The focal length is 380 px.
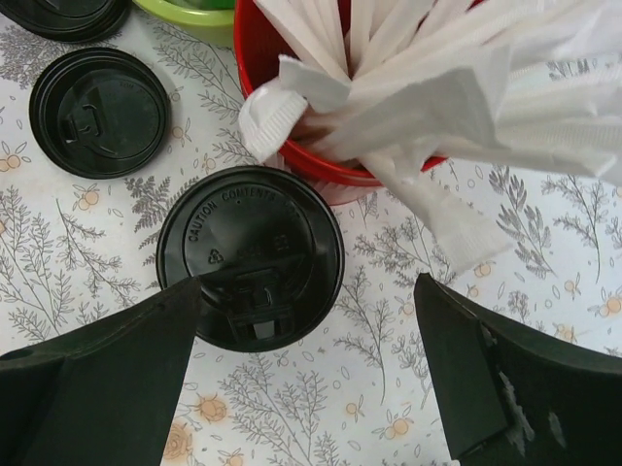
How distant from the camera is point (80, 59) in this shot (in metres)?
0.266

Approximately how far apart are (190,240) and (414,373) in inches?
8.42

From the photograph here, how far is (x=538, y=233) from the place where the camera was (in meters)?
0.306

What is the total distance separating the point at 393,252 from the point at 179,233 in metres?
0.176

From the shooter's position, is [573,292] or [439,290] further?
[573,292]

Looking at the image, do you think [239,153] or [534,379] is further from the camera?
[239,153]

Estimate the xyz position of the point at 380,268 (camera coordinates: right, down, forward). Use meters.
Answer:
(0.054, 0.024, 0.297)

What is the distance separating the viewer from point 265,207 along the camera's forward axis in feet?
0.572

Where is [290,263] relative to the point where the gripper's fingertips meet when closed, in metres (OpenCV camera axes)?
(-0.008, -0.007, 0.026)

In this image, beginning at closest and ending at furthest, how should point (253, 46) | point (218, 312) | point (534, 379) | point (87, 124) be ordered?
point (534, 379) < point (253, 46) < point (218, 312) < point (87, 124)

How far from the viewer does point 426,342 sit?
0.136 meters

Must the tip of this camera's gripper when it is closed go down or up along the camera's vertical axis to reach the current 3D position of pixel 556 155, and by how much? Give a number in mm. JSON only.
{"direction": "up", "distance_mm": 40}

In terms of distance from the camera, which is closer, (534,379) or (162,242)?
(534,379)

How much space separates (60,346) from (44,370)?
0.066ft

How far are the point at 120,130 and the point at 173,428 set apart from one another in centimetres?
22.6

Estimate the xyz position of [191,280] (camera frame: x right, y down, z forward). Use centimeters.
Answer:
(-4.5, 1.6, 14.3)

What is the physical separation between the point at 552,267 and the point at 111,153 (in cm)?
35.3

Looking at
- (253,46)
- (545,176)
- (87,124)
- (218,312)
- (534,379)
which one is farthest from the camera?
(545,176)

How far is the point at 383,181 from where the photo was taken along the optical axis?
0.412 feet

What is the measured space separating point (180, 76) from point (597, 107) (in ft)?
0.890

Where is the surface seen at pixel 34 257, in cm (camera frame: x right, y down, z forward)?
(-20.4, 1.5, 27.8)

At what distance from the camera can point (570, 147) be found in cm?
9.5

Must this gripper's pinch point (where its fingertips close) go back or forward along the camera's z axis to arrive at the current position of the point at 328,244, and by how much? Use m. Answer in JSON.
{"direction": "forward", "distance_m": 0.027}

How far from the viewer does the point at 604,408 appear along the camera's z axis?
0.054 metres

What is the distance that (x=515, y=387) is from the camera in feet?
0.252

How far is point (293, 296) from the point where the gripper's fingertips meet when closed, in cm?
2.7

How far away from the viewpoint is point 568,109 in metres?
0.092
